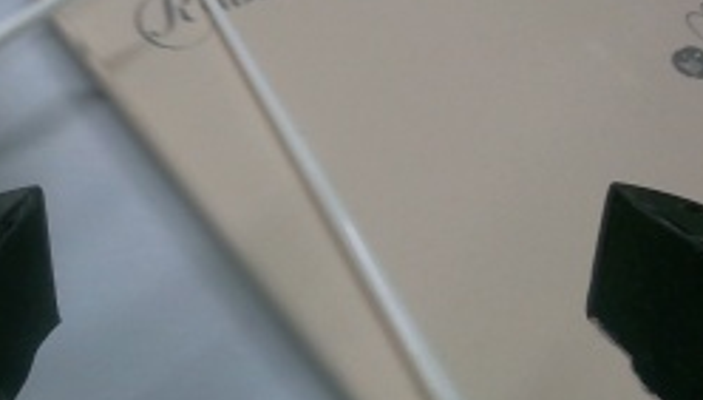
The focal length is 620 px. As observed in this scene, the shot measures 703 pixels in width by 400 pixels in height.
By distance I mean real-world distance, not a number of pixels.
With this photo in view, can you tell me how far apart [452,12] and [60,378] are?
0.727 ft

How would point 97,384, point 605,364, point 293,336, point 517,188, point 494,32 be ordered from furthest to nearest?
point 494,32 > point 517,188 > point 605,364 > point 293,336 > point 97,384

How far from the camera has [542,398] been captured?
190 mm

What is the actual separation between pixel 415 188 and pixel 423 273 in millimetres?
33

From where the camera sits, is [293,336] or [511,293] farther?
[511,293]

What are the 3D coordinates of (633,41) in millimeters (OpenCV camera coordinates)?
(136, -78, 319)

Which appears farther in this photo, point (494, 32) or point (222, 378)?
point (494, 32)

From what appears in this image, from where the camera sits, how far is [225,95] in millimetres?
210

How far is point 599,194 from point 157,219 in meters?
0.166

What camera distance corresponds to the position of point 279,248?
0.185 metres

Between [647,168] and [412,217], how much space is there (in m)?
0.115

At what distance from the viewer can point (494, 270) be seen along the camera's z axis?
21.0 cm

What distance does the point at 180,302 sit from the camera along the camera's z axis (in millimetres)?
166

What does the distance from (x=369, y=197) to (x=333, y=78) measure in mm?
53

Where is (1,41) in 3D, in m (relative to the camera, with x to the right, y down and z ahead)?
(-0.115, -0.052, 0.185)

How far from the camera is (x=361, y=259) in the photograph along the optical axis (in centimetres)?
19.3

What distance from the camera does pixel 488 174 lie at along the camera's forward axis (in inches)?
9.18

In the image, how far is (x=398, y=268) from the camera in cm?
19.7

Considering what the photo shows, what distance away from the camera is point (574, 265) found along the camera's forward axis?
0.223 metres

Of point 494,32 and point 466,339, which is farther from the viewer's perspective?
point 494,32

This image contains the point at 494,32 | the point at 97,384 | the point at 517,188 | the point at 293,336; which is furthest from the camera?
the point at 494,32

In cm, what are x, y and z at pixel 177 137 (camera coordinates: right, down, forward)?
(-5.7, -2.0, 19.3)

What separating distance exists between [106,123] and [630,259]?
15.6 cm
